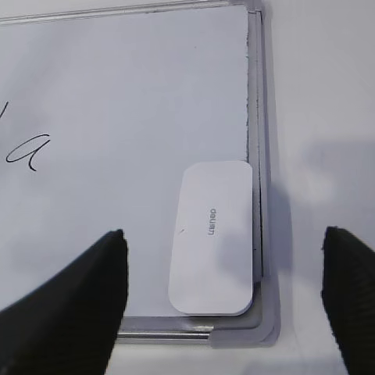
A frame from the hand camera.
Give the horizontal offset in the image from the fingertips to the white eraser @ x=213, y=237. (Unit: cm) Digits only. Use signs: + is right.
-0.5
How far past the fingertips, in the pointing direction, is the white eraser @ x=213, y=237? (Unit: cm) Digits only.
14.5
